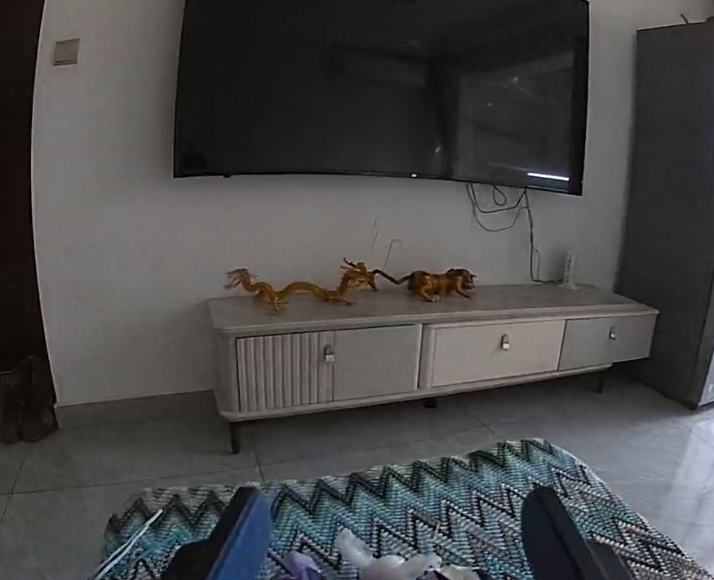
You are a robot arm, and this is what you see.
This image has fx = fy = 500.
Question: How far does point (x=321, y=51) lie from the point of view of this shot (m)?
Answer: Looks like 1.506 m.

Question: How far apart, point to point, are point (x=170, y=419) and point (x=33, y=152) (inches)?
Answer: It's about 41.1 in.

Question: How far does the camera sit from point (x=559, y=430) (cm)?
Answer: Estimated at 165.7 cm.

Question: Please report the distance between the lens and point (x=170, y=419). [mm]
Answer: It's roughly 1649 mm from the lens.

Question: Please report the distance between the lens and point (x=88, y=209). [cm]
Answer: Close to 143.6 cm.

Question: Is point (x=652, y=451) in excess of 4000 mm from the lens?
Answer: Nope.

